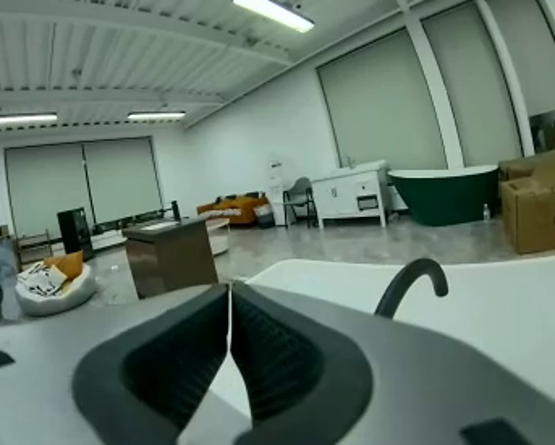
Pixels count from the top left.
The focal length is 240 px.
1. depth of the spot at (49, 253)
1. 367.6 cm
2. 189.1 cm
1
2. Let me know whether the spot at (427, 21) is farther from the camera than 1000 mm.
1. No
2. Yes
2
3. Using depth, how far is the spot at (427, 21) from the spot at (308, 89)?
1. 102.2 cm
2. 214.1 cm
2
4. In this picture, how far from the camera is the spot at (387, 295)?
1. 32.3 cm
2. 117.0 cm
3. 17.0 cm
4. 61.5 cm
1
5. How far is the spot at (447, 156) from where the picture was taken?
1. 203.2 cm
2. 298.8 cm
2
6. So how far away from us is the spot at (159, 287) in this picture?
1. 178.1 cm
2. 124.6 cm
1
